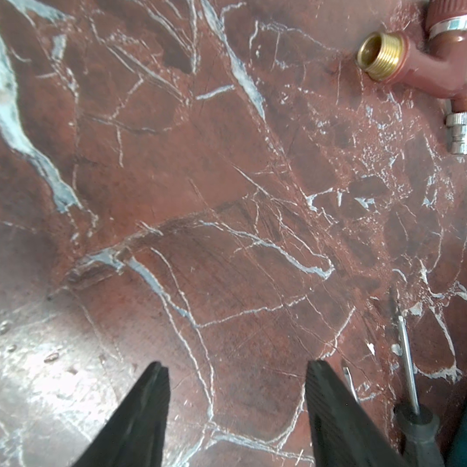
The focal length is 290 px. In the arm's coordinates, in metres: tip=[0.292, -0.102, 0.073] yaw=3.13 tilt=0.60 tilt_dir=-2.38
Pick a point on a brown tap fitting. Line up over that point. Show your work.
Brown tap fitting: at (393, 61)
Going straight down, the gripper lands at: (184, 305)
Error right in the picture ≈ 0.119 m
Error up in the picture ≈ 0.124 m
Picture right, in the arm's axes = (cos(yaw), sin(yaw)) = (cos(3.13), sin(3.13)) = (-1.000, 0.012)
Picture up, in the arm's axes = (-sin(yaw), cos(yaw)) = (-0.012, -1.000)
Move = error right · picture right + error up · picture up = 0.119 · (-1.000, 0.012) + 0.124 · (-0.012, -1.000) = (-0.120, -0.123) m
New position = tip + move = (0.292, -0.102) + (-0.120, -0.123) = (0.172, -0.225) m
Length of the move = √((-0.120)² + (-0.123)²) = 0.172 m
Lined up before moving (within 0.02 m)? 0.172 ≥ 0.02, so no
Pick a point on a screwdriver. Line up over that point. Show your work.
Screwdriver: at (416, 419)
Going straight down, the gripper lands at: (184, 305)
Error right in the picture ≈ 0.152 m
Error up in the picture ≈ -0.092 m
Picture right, in the arm's axes = (cos(yaw), sin(yaw)) = (cos(3.13), sin(3.13)) = (-1.000, 0.012)
Picture up, in the arm's axes = (-sin(yaw), cos(yaw)) = (-0.012, -1.000)
Move = error right · picture right + error up · picture up = 0.152 · (-1.000, 0.012) + (-0.092) · (-0.012, -1.000) = (-0.151, 0.094) m
New position = tip + move = (0.292, -0.102) + (-0.151, 0.094) = (0.141, -0.008) m
Length of the move = √((-0.151)² + 0.094²) = 0.178 m
Lined up before moving (within 0.02 m)? 0.178 ≥ 0.02, so no
